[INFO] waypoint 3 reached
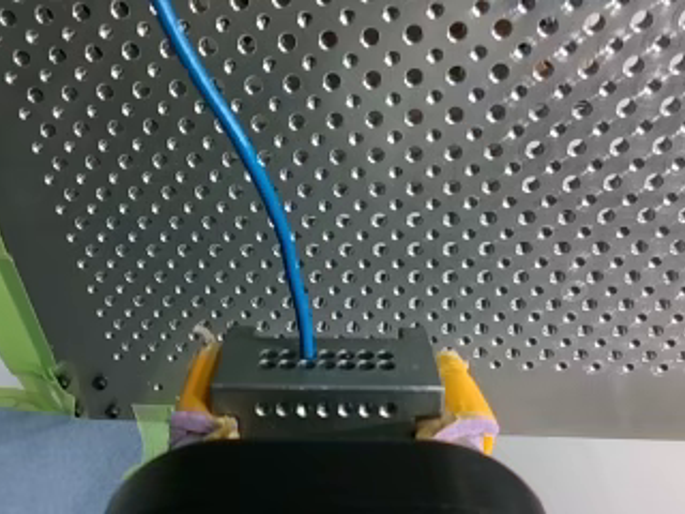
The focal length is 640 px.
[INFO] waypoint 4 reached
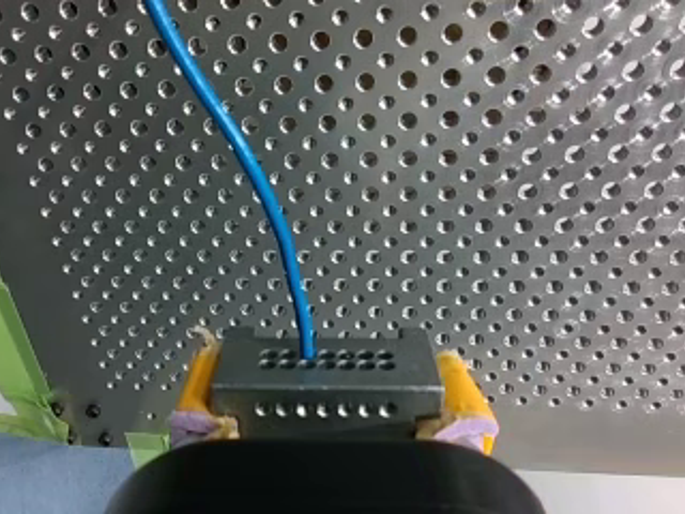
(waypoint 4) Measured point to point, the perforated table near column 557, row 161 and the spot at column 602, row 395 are 16.7 centimeters apart.
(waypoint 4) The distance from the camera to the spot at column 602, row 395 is 40.8 centimeters.
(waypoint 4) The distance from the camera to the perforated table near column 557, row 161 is 32.5 centimeters.
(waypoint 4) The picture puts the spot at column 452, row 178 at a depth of 33.5 centimeters.
